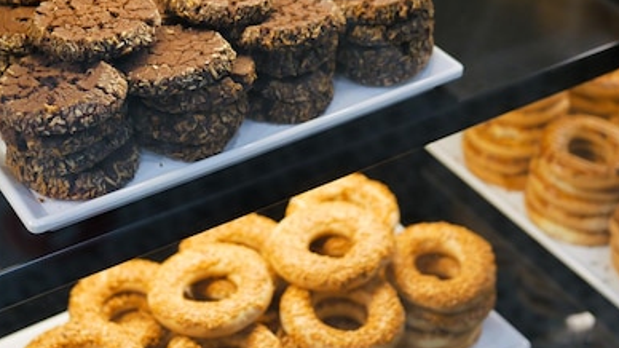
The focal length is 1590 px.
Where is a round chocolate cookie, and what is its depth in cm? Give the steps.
Position in the image: (82, 179)
Edges: (19, 181), (137, 168)
Span in the image = √((137 - 19)² + (181 - 168)²) = 119 px
True span ≈ 5.8 cm
Distance = focal length · true span / span in the image = 1590 · 5.8 / 119 = 77.5 cm
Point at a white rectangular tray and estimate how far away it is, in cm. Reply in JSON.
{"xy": [152, 162], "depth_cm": 80.5}
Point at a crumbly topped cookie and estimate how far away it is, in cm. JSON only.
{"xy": [58, 94], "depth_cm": 76.4}
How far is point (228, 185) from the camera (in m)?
0.809
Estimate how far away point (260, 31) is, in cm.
82.2
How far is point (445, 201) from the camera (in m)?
1.187
